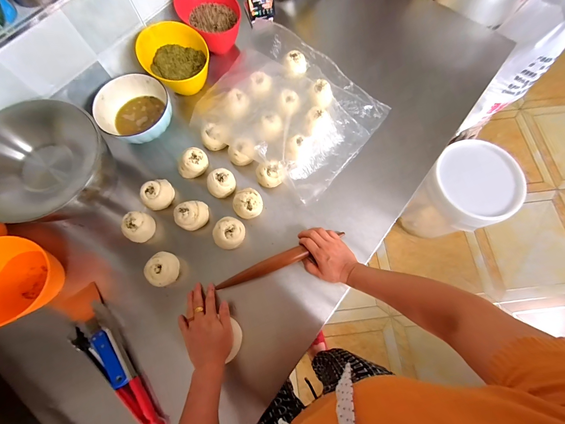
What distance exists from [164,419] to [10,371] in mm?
366

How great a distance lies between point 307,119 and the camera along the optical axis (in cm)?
64.0

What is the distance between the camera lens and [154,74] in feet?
2.026

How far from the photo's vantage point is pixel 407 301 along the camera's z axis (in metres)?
0.420

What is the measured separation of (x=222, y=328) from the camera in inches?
19.54

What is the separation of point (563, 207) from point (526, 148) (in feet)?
1.233

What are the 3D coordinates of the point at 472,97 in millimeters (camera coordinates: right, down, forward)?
(539, -324, 722)

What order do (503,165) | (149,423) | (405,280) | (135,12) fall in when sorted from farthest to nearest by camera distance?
(503,165) → (135,12) → (149,423) → (405,280)

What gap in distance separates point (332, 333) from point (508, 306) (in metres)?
0.927

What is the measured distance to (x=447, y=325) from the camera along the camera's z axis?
0.364m

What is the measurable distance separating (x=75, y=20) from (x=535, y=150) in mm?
2158

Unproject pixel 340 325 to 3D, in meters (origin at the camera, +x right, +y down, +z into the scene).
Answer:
(0.280, 0.545, 1.227)

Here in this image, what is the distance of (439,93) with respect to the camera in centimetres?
71.7

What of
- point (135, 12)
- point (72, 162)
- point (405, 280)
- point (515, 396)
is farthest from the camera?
point (135, 12)

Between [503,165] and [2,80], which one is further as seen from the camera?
[503,165]

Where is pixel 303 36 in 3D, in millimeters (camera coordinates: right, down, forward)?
(89, -729, 1056)

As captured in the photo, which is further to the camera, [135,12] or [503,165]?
[503,165]

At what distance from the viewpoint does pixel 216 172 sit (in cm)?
59.1

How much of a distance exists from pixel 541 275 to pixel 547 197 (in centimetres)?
43.2

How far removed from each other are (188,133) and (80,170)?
292mm

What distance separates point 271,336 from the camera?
3.247ft

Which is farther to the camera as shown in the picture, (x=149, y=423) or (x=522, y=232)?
(x=522, y=232)

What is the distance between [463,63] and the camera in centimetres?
81.5
